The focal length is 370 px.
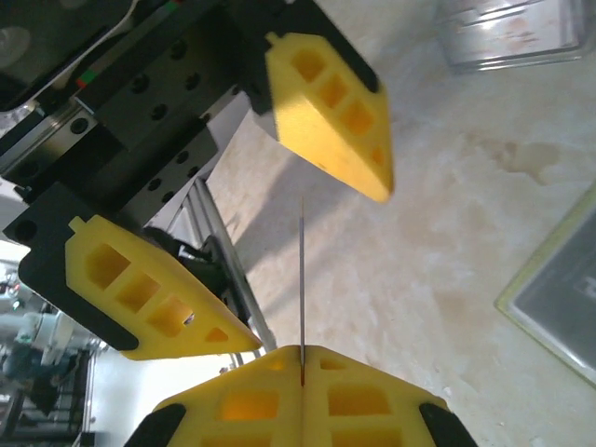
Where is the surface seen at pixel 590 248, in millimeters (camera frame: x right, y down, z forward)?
(161, 11, 199)

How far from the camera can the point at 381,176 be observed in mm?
125

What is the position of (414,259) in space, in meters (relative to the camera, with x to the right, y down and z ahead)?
(0.094, 0.026, 0.296)

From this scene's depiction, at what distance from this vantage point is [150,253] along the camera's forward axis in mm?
112

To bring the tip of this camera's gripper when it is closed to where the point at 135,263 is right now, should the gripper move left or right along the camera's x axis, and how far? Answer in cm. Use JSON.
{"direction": "left", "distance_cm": 4.8}

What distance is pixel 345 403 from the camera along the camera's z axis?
0.235 feet

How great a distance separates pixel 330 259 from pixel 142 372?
0.475 metres

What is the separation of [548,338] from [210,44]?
223 millimetres

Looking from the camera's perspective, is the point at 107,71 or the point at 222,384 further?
the point at 107,71

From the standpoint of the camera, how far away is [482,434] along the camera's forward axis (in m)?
0.218

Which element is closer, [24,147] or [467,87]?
[24,147]

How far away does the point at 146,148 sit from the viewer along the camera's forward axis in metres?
0.139

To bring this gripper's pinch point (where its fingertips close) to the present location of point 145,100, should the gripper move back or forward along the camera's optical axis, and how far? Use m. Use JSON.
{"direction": "forward", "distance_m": 0.024}

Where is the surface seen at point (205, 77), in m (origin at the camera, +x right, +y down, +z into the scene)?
(-0.034, -0.055, 0.134)

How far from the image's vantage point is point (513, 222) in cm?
24.6

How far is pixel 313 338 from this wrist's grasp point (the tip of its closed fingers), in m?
0.270

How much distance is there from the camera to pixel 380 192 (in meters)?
0.131

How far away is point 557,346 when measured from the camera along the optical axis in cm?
19.6

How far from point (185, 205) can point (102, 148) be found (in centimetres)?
66.5

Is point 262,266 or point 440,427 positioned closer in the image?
point 440,427

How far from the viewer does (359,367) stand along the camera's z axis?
3.08 inches

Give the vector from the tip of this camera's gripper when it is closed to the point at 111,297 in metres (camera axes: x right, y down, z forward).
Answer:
(-0.054, -0.015, 0.010)

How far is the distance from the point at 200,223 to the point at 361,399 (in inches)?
25.07

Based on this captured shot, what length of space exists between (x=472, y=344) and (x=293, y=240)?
0.236 metres

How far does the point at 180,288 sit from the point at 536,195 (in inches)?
9.33

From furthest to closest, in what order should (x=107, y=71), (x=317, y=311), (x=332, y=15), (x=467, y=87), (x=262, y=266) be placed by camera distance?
(x=332, y=15) → (x=262, y=266) → (x=317, y=311) → (x=467, y=87) → (x=107, y=71)

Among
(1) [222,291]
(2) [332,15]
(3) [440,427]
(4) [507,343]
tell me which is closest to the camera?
(3) [440,427]
